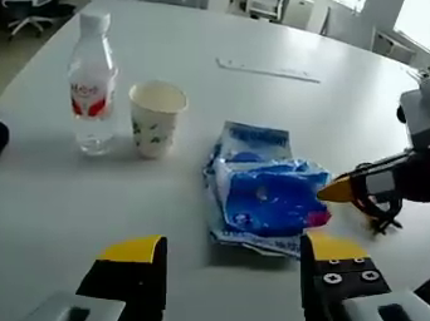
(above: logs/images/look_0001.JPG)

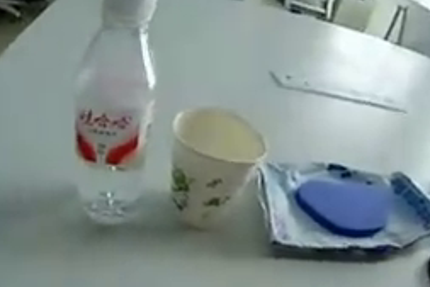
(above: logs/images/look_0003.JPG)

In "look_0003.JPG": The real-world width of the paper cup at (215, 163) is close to 6.3 cm.
